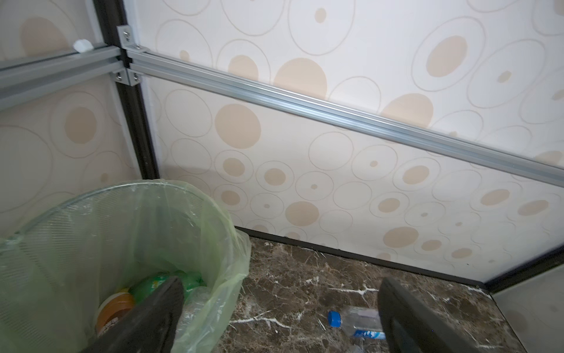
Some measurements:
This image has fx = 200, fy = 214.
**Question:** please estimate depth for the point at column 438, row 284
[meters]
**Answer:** ~0.664 m.

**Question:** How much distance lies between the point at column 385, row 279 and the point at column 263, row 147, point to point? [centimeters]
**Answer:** ~41.5 cm.

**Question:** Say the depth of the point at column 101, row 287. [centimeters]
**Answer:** ~34.8 cm.

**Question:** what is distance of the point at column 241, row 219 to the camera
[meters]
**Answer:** ~0.647 m.

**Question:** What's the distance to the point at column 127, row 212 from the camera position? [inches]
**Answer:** ~13.0 in.

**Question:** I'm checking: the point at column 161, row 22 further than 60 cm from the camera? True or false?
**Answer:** False.

